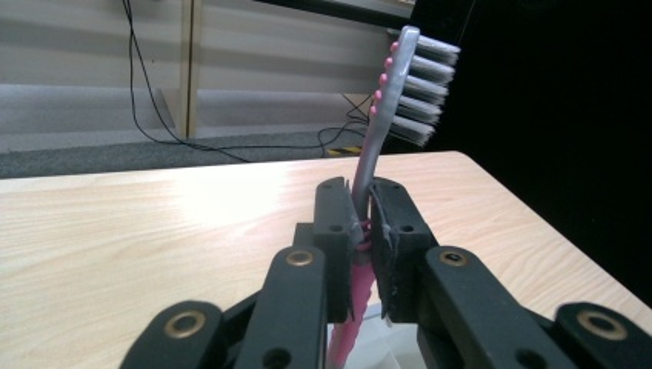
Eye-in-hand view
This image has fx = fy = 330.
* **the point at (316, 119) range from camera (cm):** 200.4
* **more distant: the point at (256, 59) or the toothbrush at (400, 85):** point at (256, 59)
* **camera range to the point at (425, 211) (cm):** 45.5
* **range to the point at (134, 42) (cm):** 115.0
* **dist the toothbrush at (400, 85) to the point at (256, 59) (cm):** 147.6
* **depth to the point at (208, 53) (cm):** 131.2
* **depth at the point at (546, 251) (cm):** 46.5
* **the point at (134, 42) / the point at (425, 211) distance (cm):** 118.4
